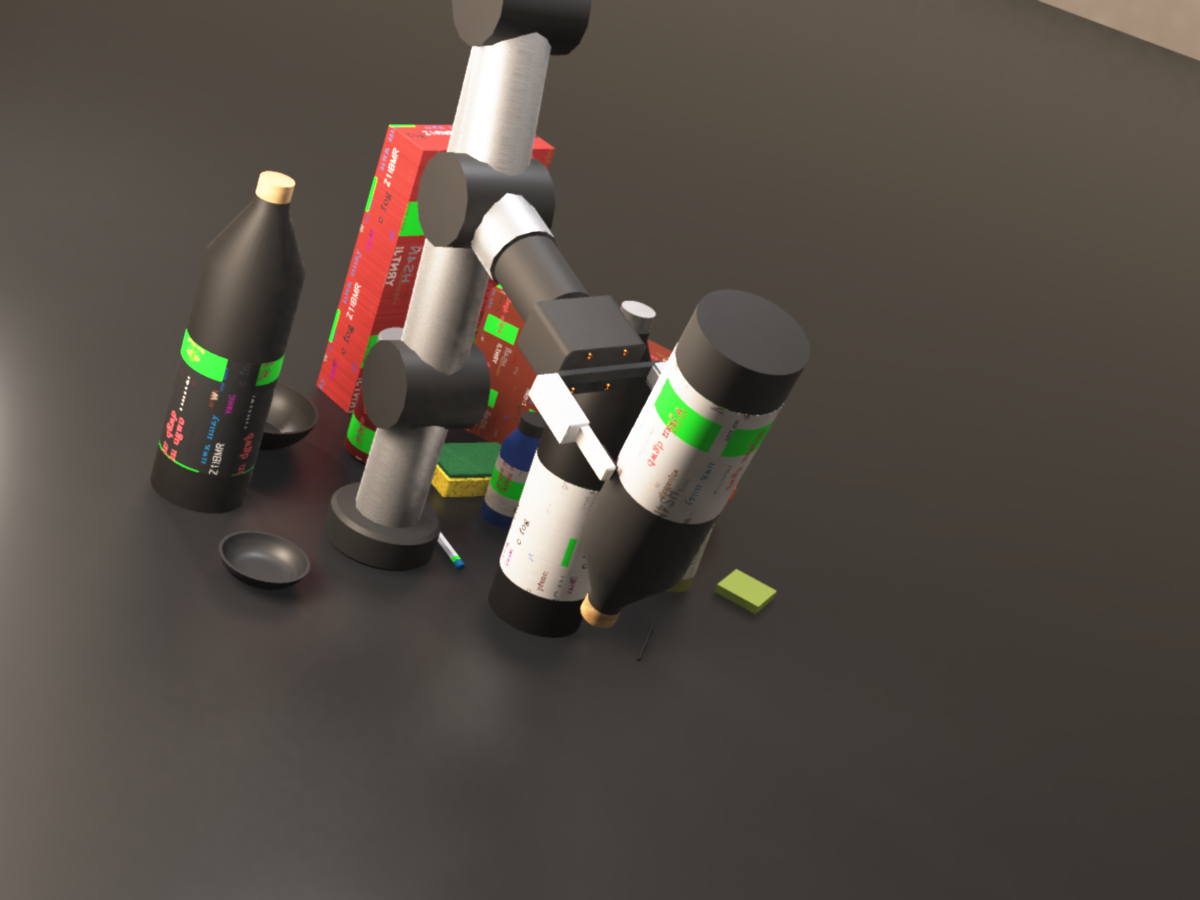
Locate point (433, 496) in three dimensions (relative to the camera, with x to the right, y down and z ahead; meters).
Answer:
(-0.161, 0.045, 2.103)

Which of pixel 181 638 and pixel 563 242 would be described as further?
pixel 563 242

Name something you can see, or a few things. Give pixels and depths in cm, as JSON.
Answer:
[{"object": "tile", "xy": [745, 591], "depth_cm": 211.0}, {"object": "bowl", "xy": [263, 559], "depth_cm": 190.2}]

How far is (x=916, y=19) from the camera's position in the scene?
4.507 meters

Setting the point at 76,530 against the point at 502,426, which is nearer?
the point at 76,530

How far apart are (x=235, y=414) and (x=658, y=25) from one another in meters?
2.119

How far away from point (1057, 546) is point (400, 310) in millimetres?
804

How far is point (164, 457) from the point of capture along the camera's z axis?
1.938 m

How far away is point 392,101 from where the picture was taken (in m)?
3.067

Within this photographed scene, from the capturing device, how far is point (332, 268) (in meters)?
2.501

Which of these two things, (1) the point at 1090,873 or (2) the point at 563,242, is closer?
(1) the point at 1090,873

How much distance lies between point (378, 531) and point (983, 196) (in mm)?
1866

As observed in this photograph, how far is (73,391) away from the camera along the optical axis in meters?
2.067

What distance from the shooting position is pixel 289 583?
6.084 feet

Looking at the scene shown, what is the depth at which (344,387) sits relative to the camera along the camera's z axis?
2.197 metres

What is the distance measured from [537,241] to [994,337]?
136.6 cm

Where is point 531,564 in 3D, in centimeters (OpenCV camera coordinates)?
(-6.0, 10.1, 191.1)

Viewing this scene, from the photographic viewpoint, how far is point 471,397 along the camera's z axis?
1909mm
